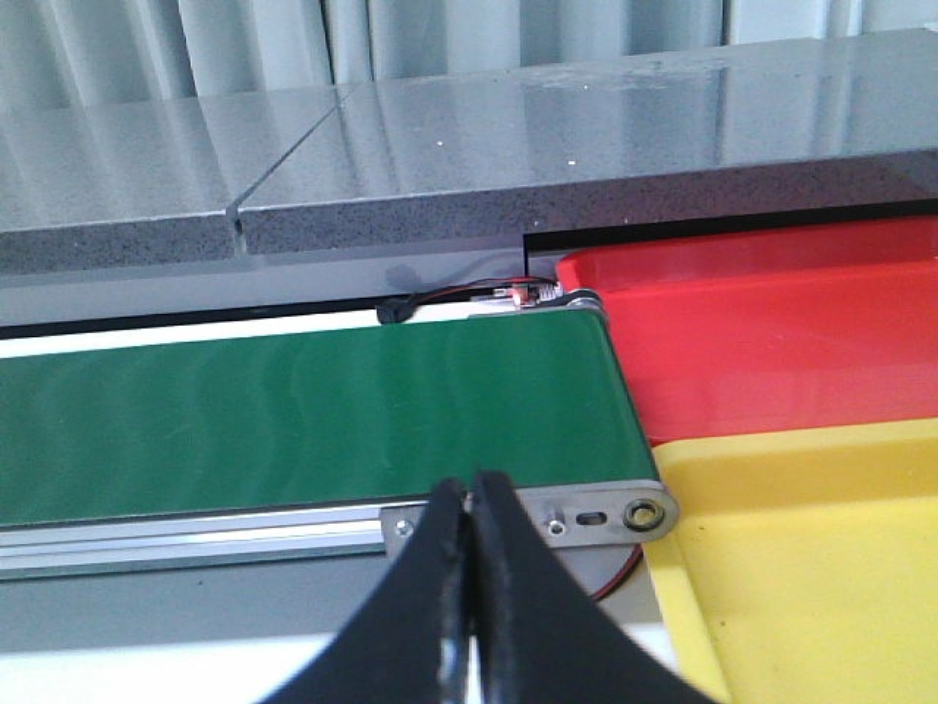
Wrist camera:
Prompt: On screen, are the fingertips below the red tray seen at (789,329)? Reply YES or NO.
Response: YES.

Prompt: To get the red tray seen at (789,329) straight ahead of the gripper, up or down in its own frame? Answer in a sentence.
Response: In gripper coordinates, pointing straight at the red tray seen at (789,329) requires the gripper to move down.

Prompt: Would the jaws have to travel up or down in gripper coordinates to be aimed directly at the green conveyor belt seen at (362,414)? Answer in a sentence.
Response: In the gripper's frame, the vertical direction toward the green conveyor belt seen at (362,414) is down.

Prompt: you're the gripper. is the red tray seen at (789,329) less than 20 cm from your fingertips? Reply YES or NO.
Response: NO

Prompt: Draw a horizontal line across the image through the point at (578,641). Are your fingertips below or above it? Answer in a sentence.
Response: The fingertips appear above the point at (578,641) in the image.

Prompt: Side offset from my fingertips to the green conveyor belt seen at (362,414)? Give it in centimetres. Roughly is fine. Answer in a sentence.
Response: With respect to the gripper tips, the lateral displacement of the green conveyor belt seen at (362,414) is 5 cm left.

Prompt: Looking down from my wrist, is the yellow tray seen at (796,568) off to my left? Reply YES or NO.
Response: NO

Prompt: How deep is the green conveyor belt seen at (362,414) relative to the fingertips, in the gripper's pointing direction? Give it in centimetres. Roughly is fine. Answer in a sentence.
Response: The along-axis distance from the fingertips to the green conveyor belt seen at (362,414) works out to 21 cm.

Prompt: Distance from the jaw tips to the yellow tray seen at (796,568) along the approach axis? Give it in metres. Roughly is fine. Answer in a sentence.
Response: Looking down the gripper's axis, the fingertips are behind the yellow tray seen at (796,568) by 0.17 m.

